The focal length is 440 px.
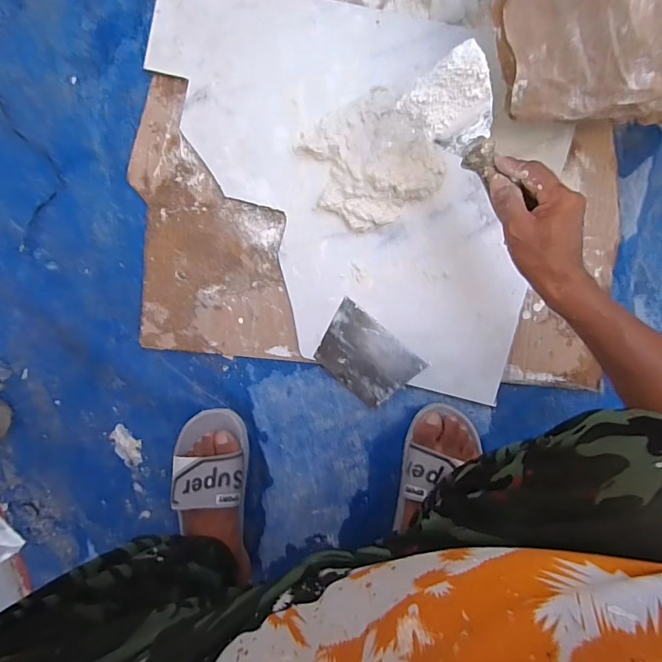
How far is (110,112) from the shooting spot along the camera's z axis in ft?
2.13

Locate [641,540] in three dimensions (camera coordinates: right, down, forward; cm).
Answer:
(16.8, 11.3, 23.5)

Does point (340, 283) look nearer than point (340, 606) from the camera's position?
No

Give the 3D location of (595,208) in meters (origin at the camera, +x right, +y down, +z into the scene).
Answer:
(0.372, -0.172, 0.612)

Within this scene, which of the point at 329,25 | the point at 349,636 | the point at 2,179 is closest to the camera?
the point at 349,636

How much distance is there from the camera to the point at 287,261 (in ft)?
2.08

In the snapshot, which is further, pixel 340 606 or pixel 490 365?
pixel 490 365

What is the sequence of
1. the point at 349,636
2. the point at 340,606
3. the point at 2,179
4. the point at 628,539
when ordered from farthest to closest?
the point at 2,179 > the point at 340,606 > the point at 349,636 > the point at 628,539

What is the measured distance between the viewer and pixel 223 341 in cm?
66.2

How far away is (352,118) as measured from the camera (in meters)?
0.58

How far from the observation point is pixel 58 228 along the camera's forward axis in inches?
26.71

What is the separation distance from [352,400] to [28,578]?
2.057 feet

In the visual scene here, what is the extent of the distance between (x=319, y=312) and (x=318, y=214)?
5.51 inches

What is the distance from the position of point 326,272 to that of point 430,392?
0.761 feet

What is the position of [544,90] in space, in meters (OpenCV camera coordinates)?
(0.227, -0.257, 0.465)

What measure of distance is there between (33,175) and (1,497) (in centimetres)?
52.9

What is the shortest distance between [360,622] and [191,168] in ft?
1.97

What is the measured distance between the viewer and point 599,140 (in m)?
0.60

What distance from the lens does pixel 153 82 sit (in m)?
0.64

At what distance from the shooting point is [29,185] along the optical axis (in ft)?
2.20

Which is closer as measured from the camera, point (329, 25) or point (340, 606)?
point (340, 606)

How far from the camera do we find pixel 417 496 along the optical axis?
59.2 cm

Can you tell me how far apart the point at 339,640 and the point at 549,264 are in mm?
350
